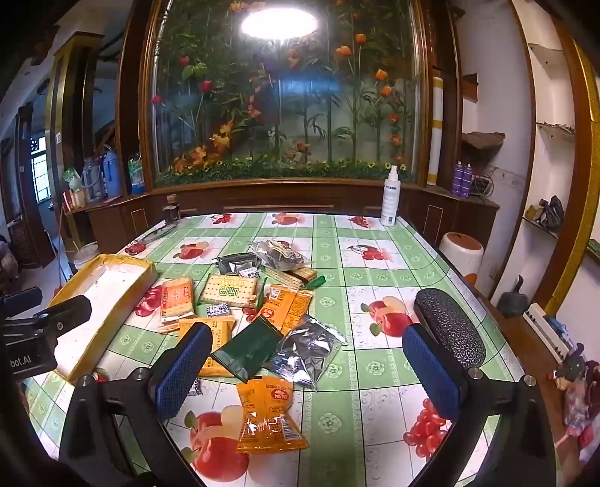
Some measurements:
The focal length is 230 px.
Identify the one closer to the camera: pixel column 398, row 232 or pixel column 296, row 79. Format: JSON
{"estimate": "pixel column 398, row 232"}

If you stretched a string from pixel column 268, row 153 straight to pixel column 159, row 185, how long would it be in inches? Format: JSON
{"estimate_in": 31.1}

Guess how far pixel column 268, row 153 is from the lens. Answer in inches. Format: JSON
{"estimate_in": 50.4}

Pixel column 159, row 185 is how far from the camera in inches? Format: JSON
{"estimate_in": 50.7}

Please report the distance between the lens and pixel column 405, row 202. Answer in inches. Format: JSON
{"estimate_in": 52.0}

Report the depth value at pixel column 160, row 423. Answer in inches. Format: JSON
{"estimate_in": 1.8}

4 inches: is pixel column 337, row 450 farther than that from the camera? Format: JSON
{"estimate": true}

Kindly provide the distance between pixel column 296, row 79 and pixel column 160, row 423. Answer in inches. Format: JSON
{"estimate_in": 57.8}

